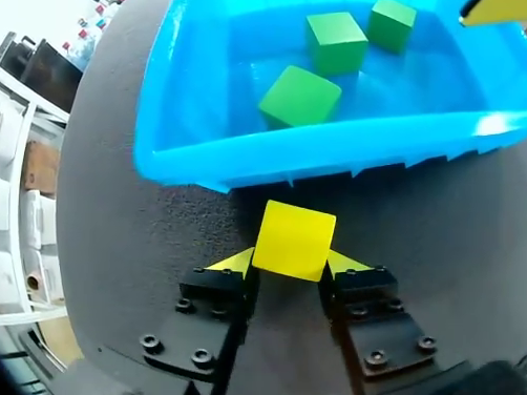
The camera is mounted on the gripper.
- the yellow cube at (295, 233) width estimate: 1.2 in.
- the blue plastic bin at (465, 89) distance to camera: 5.0 in.
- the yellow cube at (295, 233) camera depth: 3.5 in.
